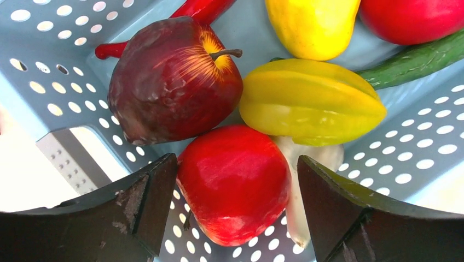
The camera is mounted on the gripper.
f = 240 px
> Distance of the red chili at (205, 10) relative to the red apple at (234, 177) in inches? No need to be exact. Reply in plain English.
The real-world distance between the red apple at (234, 177) and the red chili at (205, 10) is approximately 5 inches.
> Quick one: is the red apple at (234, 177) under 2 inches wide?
nope
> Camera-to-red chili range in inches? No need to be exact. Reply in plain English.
The red chili sits 6 inches from the camera.
